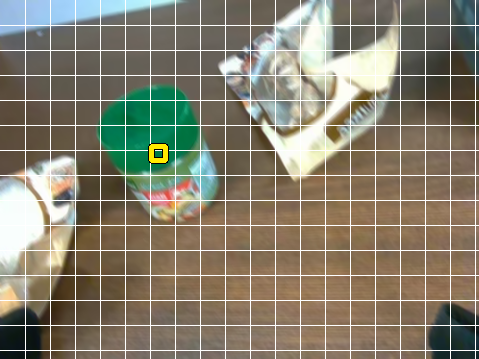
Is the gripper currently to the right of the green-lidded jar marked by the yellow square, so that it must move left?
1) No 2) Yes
2
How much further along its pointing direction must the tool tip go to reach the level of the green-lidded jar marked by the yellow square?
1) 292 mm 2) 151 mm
2
